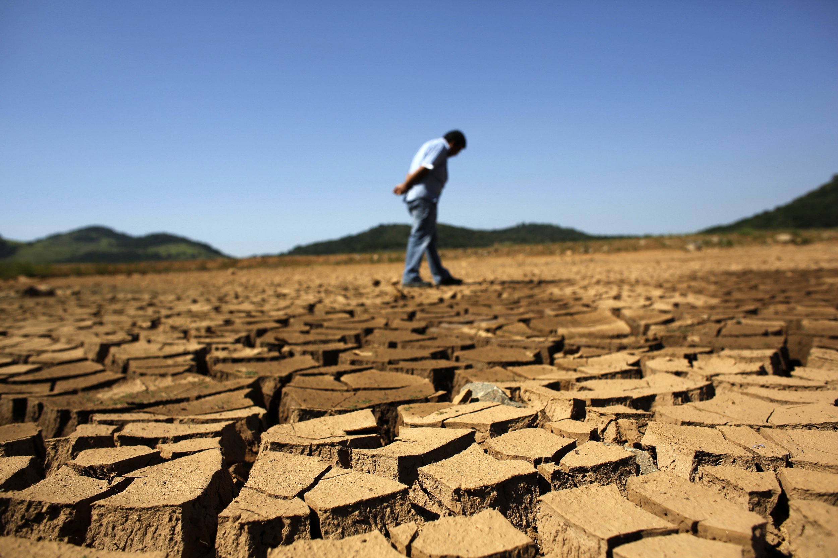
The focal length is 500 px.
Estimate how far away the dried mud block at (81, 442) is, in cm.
140.2
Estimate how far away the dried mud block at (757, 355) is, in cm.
210.2
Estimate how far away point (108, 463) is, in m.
1.275
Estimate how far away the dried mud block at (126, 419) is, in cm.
159.2
